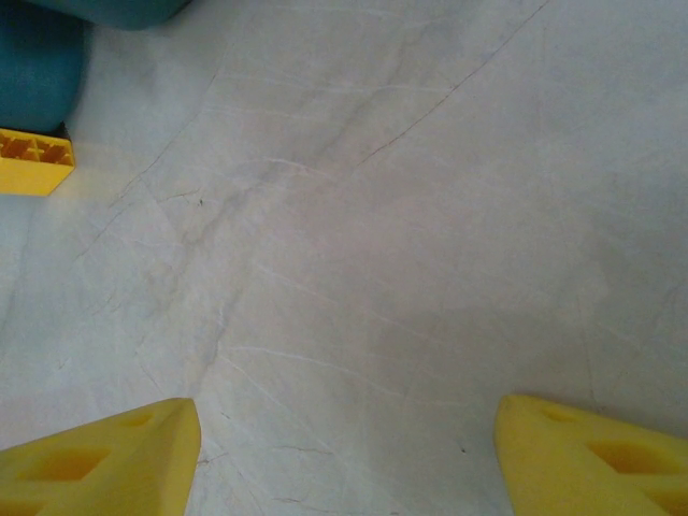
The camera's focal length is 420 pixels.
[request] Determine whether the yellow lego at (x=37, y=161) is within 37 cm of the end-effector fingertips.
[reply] yes
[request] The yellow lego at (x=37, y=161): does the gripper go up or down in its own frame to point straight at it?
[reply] up
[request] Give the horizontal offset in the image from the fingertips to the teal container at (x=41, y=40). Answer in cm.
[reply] 12.7 cm to the left
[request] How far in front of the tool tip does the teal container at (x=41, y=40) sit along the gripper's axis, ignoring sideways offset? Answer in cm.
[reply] about 13.0 cm
